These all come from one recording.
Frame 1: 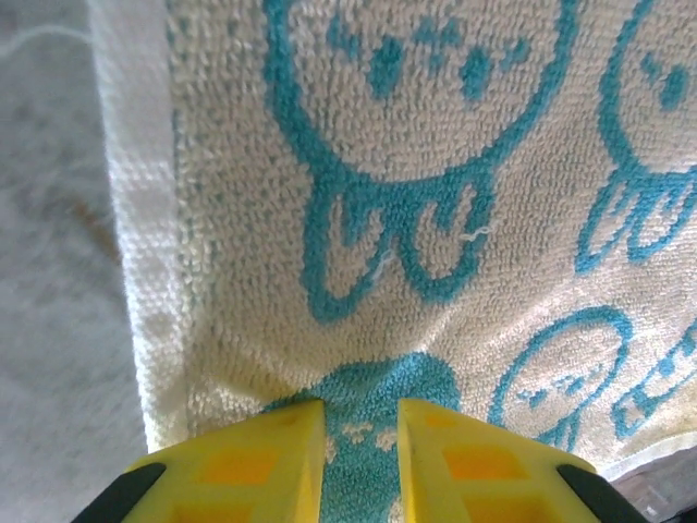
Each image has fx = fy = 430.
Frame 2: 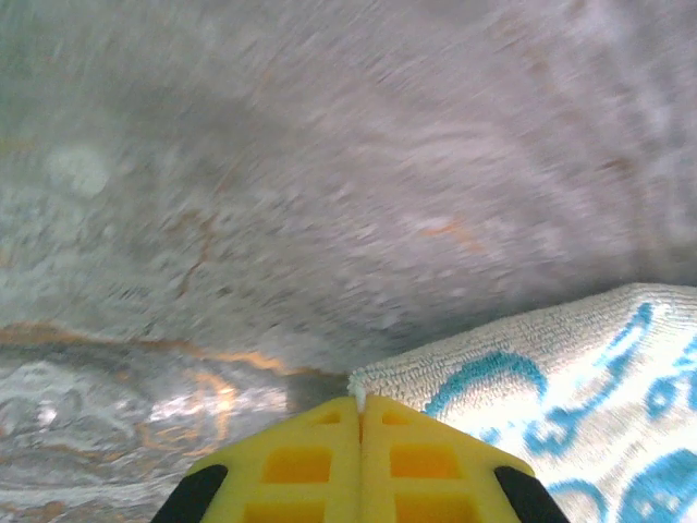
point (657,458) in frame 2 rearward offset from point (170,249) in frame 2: 3 inches.
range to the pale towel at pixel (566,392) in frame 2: 5 inches.
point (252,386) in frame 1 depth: 3 inches.
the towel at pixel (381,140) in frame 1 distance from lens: 3 inches.
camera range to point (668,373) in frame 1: 6 inches.
